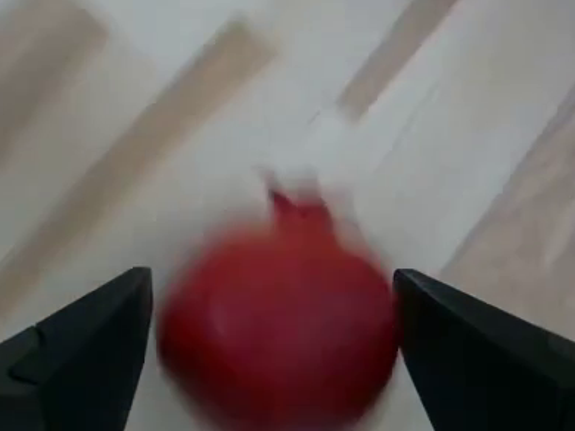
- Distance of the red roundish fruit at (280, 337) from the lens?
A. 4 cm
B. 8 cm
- B
